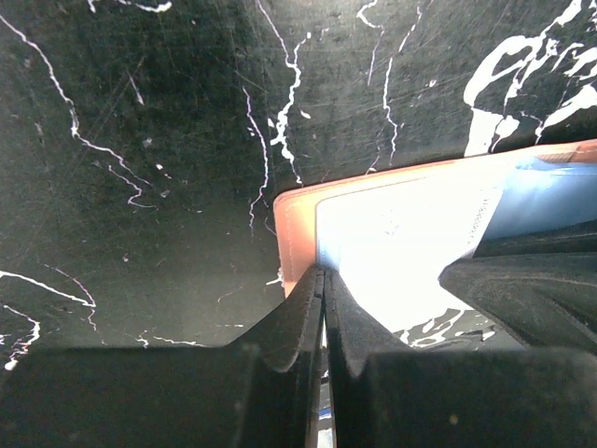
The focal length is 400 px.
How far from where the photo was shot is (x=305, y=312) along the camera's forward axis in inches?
3.86

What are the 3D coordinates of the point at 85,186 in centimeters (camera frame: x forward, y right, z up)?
(9.9, -5.0, 0.9)

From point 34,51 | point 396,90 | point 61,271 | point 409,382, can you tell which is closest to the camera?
point 409,382

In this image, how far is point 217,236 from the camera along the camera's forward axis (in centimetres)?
12.5

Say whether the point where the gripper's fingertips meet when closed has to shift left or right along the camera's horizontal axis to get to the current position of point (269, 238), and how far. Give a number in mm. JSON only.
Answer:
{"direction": "left", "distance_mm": 18}

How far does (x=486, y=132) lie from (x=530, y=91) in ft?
0.052

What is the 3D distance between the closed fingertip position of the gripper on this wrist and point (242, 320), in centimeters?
4.4

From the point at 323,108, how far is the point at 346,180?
27 mm

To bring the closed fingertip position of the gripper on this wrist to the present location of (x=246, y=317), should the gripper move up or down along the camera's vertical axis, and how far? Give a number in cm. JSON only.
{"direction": "down", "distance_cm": 2.0}

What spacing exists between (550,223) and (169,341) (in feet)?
0.521

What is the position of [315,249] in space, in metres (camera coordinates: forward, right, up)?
(0.136, 0.006, -0.009)

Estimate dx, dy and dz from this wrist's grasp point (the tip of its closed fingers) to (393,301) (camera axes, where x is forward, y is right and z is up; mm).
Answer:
(21, 32, -14)

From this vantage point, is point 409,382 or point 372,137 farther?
point 372,137

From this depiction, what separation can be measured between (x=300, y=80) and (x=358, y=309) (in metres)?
0.056

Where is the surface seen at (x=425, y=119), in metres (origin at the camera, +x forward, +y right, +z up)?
(0.108, 0.035, 0.029)

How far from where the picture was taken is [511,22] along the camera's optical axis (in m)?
0.091

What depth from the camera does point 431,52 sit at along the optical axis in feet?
0.304

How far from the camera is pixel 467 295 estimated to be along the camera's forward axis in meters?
0.155

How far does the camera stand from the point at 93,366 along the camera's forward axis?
3.4 cm

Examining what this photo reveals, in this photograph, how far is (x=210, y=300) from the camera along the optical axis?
15.2cm

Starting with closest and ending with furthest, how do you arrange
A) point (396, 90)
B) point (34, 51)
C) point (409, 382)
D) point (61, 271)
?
1. point (409, 382)
2. point (34, 51)
3. point (396, 90)
4. point (61, 271)

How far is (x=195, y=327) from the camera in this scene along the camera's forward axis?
165 millimetres

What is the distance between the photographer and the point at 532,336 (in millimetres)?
146

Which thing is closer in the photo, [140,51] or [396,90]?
[140,51]

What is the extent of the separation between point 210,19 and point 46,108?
0.121 feet

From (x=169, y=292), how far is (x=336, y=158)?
7.5cm

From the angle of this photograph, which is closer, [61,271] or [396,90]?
[396,90]
